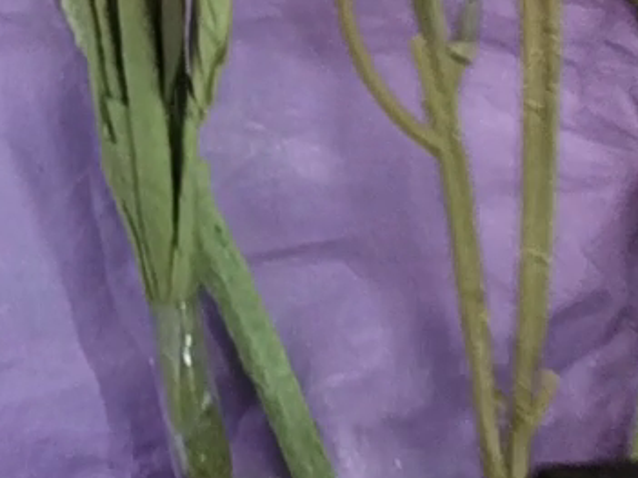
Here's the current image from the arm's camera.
Q: Of the spot at (458, 9) and the spot at (153, 260), which has the smaller depth?
A: The spot at (153, 260).
Q: Where along the depth axis is the spot at (448, 358), counting from the camera in m?
A: 0.114 m.
Q: quick check: the spot at (582, 180) or the spot at (139, 48) closer to cam?
A: The spot at (139, 48).
Q: Say the depth of the spot at (19, 288). Give it in m.
A: 0.081 m.
Q: How far away from the viewer does the spot at (8, 317) sit in m?
A: 0.081 m.
Q: Distance between the spot at (582, 180) and the spot at (19, 288) please
Give it in m.
A: 0.112 m.
Q: Please give distance of the spot at (139, 48) from the spot at (153, 260). Give it in m.
A: 0.027 m.
